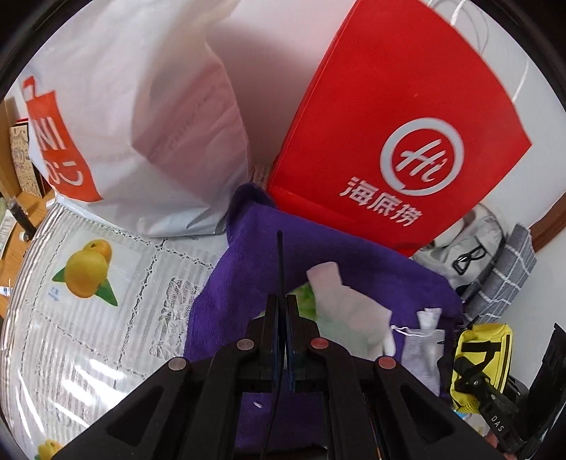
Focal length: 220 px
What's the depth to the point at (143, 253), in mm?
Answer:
182 mm
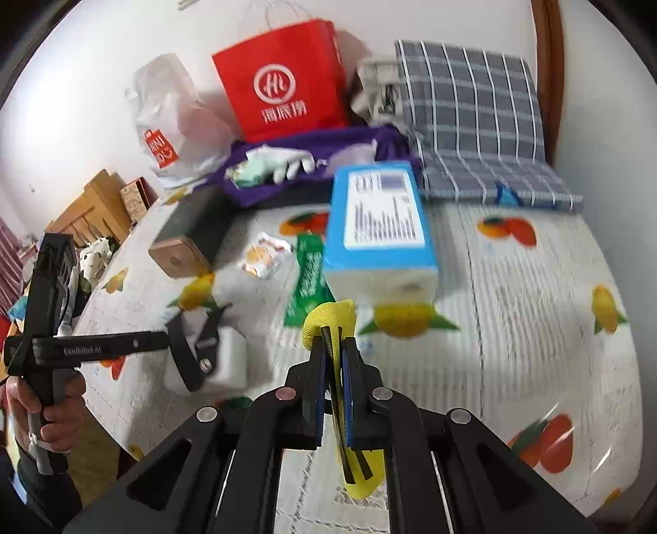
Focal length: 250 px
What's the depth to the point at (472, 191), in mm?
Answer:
268 mm
